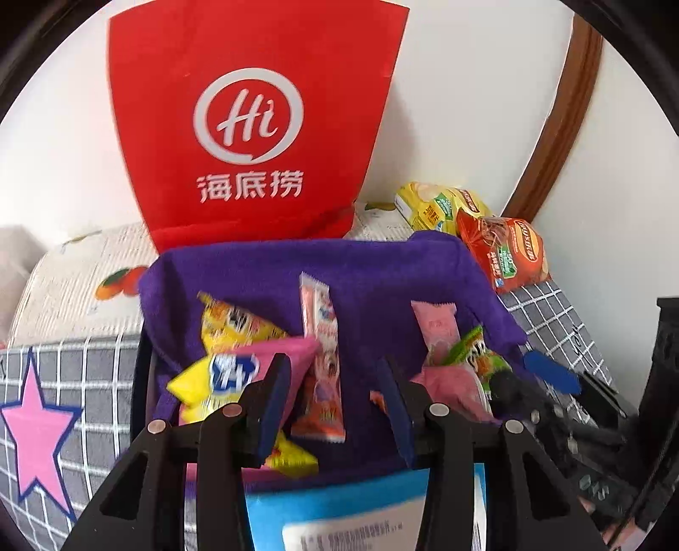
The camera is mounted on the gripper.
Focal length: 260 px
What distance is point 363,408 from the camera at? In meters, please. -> I'd estimate 0.185 meters.
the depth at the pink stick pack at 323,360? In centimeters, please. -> 17.4 centimeters from the camera.
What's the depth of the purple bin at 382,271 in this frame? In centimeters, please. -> About 26.9 centimeters from the camera.
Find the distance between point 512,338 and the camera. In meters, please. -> Its depth is about 0.207 meters.
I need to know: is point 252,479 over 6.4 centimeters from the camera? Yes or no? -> Yes.
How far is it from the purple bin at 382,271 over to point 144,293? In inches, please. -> 9.1 inches
